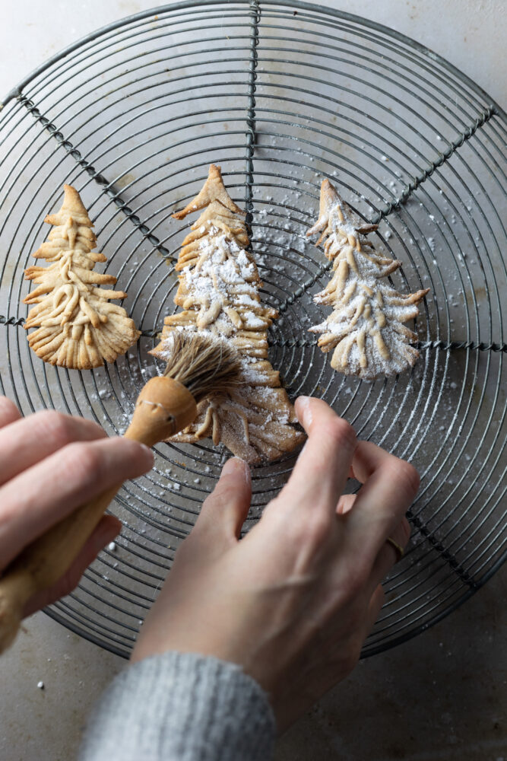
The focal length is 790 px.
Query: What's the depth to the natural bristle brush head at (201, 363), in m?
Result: Close to 0.372 metres.
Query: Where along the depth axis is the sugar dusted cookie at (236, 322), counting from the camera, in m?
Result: Its depth is about 0.393 metres.
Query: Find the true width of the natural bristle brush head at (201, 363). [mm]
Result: 40 millimetres wide.
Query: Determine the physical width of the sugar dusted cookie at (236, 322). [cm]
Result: Probably around 6.5 centimetres.
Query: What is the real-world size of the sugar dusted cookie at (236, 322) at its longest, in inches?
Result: That's around 5.9 inches.
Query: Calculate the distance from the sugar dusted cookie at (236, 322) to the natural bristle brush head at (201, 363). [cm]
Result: The distance is about 3.4 centimetres.
